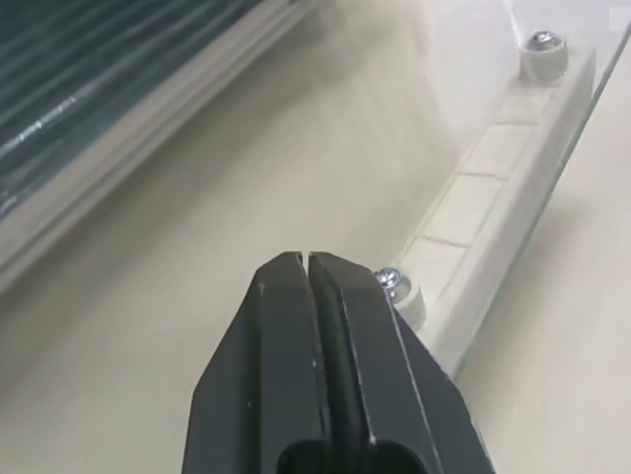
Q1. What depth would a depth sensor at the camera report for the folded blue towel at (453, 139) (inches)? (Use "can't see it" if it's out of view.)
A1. can't see it

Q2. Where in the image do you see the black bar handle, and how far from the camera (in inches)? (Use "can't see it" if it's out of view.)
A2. can't see it

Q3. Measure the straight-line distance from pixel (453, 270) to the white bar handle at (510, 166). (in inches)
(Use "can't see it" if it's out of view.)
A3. 1.5

